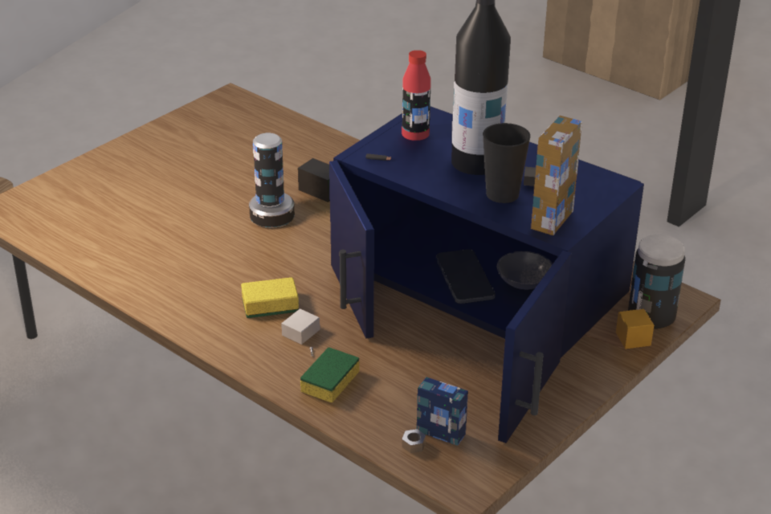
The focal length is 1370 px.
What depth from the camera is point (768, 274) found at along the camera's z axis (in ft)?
12.51

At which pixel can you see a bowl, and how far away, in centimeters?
[523,269], 242.4 centimeters

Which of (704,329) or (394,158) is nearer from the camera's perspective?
(394,158)

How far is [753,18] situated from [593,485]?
2.67 meters

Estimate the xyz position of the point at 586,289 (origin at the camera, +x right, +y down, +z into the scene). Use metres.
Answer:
(0.329, 0.053, 2.241)

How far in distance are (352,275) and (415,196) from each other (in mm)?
172

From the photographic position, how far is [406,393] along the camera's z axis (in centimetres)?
218.3

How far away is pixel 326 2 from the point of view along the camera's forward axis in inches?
207.55

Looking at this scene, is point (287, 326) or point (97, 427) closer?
point (287, 326)

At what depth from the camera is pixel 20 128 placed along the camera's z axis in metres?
4.45

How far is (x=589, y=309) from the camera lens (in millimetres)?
2285

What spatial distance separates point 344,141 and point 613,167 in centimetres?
165.0

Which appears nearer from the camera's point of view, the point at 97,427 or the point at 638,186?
the point at 638,186

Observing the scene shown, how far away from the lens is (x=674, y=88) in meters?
4.69

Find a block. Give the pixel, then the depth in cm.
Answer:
(315, 179), 263.5 cm

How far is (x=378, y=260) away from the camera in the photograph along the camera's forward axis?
2452 mm

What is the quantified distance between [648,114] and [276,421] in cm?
191.2

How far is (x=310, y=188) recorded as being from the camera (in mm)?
2656

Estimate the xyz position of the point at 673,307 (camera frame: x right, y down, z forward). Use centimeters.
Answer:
(48.4, 8.6, 230.1)
